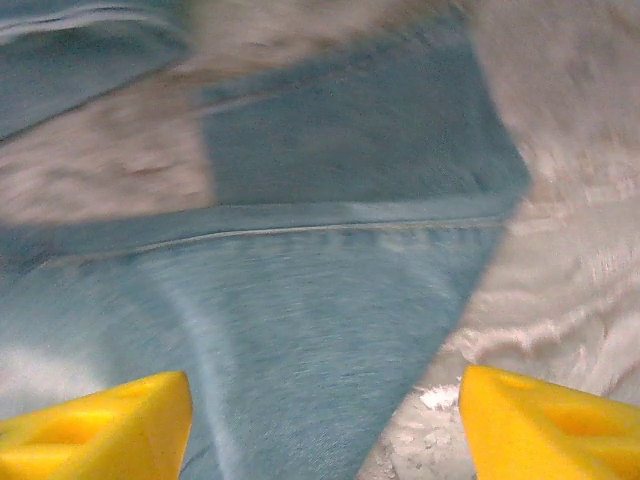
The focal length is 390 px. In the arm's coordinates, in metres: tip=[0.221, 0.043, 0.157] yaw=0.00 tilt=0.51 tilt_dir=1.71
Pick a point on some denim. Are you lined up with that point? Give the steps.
Denim: at (303, 299)
Spot straight below the gripper: (342, 314)
Error right in the image ~ -0.023 m
Error up in the image ~ 0.009 m
Image right, in the arm's axes = (cos(yaw), sin(yaw)) = (cos(0.00), sin(0.00)) = (1.000, 0.000)
Image up, in the arm's axes = (-sin(yaw), cos(yaw)) = (0.000, 1.000)
Move = error right * image right + error up * image up = -0.023 * (1.000, 0.000) + 0.009 * (0.000, 1.000) = (-0.023, 0.009) m
Goal = tip + move = (0.221, 0.043) + (-0.023, 0.009) = (0.198, 0.052) m
Distance to move = sqrt((-0.023)**2 + 0.009**2) = 0.025 m
Lined up (within 0.02 m)? 0.025 >= 0.02, so no
